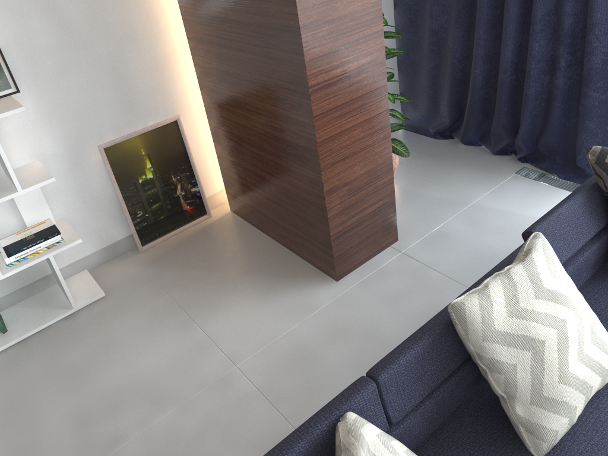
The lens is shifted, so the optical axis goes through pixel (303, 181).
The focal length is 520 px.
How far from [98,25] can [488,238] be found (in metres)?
2.31

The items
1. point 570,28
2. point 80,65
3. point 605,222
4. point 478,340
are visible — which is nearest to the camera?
point 478,340

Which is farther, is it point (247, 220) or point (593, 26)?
point (247, 220)

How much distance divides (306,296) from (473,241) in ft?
3.09

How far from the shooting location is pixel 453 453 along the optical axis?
1493 millimetres

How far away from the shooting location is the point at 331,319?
2.44m

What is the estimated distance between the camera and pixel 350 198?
8.30 ft

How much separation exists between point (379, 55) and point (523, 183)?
143 centimetres

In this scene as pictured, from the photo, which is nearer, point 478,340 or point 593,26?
point 478,340

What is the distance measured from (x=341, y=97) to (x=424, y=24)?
1667 mm

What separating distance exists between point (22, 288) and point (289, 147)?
1673mm

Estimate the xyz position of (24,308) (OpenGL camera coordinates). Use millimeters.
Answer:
(-1495, -679, -2800)

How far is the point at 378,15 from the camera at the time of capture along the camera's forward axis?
7.48ft

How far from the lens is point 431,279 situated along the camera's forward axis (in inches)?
102

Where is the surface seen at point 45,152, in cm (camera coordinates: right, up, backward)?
(-134, 15, -271)

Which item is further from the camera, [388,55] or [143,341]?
[388,55]

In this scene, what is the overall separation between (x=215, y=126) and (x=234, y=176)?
31 centimetres

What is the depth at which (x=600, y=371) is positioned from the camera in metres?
1.52

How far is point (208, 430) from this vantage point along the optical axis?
2022mm

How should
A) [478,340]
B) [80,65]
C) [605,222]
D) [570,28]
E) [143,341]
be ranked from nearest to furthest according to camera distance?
[478,340]
[605,222]
[143,341]
[80,65]
[570,28]

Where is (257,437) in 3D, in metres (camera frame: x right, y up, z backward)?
(-0.17, -0.96, -1.97)

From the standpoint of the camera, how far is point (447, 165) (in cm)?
353

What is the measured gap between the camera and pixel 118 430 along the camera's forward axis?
2.08 m
